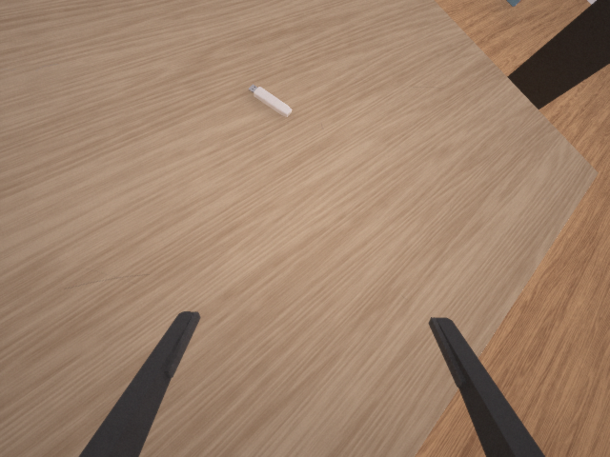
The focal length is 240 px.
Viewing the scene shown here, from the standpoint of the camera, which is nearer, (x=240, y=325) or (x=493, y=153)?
(x=240, y=325)

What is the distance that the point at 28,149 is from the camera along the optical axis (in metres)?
0.174

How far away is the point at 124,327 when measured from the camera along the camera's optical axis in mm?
157

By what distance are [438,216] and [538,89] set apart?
165.5 cm

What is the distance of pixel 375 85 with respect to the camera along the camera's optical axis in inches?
11.07

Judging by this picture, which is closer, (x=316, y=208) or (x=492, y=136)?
(x=316, y=208)

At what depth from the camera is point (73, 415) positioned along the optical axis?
5.49 inches

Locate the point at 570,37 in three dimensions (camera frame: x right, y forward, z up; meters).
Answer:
(1.216, 1.085, 0.875)

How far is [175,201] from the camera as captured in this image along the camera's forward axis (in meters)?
0.189

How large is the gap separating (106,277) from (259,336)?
11.4 cm

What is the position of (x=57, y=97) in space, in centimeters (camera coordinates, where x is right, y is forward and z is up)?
(-19.9, 19.0, 10.5)

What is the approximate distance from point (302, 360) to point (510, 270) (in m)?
0.235

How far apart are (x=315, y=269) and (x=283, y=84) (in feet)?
0.642

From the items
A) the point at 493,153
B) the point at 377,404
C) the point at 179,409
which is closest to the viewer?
the point at 179,409

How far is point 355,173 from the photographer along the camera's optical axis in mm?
237

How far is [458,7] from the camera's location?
190.2cm

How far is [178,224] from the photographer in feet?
0.604
